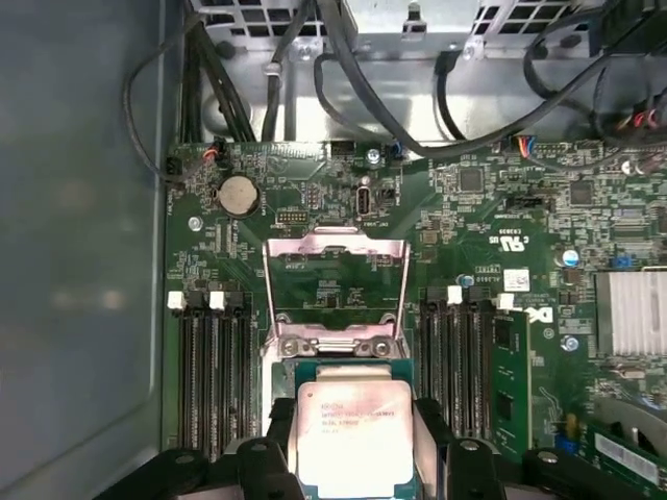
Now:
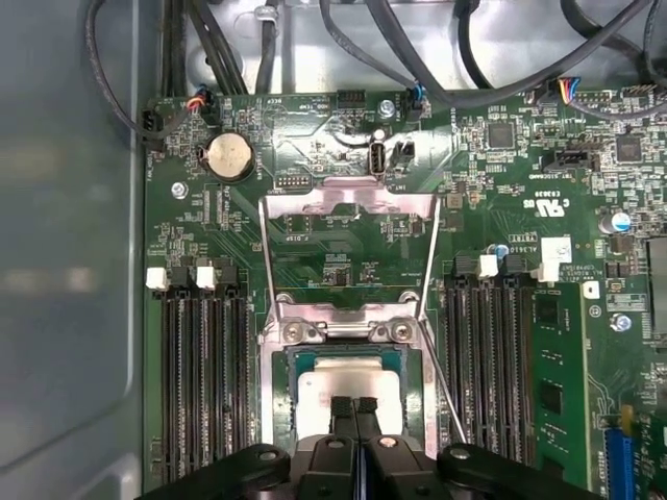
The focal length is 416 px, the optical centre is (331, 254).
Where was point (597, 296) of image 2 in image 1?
[551, 320]
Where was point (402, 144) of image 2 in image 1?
[385, 189]
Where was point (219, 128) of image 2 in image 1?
[229, 171]
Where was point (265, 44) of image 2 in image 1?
[270, 95]
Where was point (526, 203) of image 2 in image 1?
[492, 239]
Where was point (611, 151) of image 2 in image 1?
[565, 195]
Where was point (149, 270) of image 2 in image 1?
[170, 293]
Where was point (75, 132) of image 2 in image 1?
[114, 184]
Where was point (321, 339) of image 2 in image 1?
[313, 352]
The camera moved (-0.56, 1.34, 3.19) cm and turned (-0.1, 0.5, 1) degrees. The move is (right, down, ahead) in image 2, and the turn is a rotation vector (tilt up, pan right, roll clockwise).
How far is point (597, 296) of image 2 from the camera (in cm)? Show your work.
Match in image 1: (551, 320)
Lens distortion: small
Corrected for the turn = (551, 320) rotated by (0.1, -0.5, -1) degrees = (547, 315)
Disparity in x = 547 - 597 = -50 px
Pixels from centre = 547 - 331 = 216 px
Depth = (focal length * move right - pixels from centre * move ahead) / disparity = (416 * (-0.56) - 216 * 3.19) / (-50) = (-232.96 - 689.04) / (-50) = -922 / (-50) = 18.4 cm
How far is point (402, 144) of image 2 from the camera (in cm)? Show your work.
Match in image 1: (385, 189)
Lens distortion: small
Corrected for the turn = (385, 189) rotated by (0.1, -0.5, -1) degrees = (380, 187)
Disparity in y = 187 - 144 = 43 px
Pixels from centre = 187 - 254 = -67 px
Depth = (focal length * move down - pixels from centre * move ahead) / disparity = (416 * 1.34 - (-67) * 3.19) / 43 = (557.44 - (-213.73)) / 43 = 771.17 / 43 = 17.9 cm
